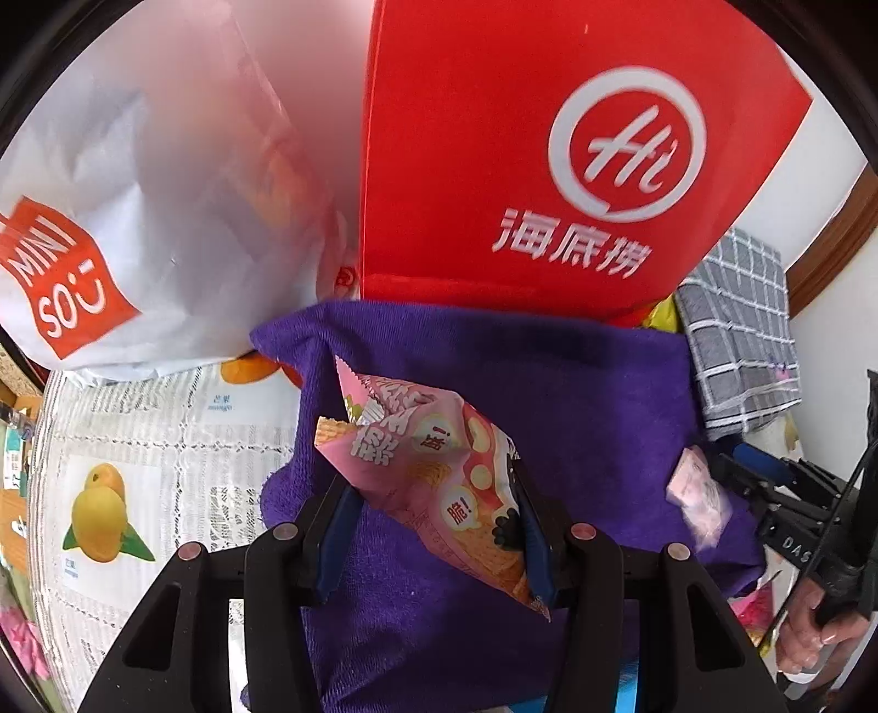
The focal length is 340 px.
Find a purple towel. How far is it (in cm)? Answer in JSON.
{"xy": [576, 395], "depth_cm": 21.2}
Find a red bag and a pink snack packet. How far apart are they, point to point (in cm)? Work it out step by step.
Red bag: at (521, 148), depth ≈ 10.7 cm
Pink snack packet: at (433, 466), depth ≈ 9.1 cm
Difference across the image ≈ 12.0 cm
Depth difference = 10.7 - 9.1 = 1.6 cm
Distance = √(difference across the image² + depth difference²) = √(12.0² + 1.6²) = 12.1 cm
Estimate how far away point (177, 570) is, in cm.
5.1
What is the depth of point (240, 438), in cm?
16.4
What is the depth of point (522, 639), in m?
0.133
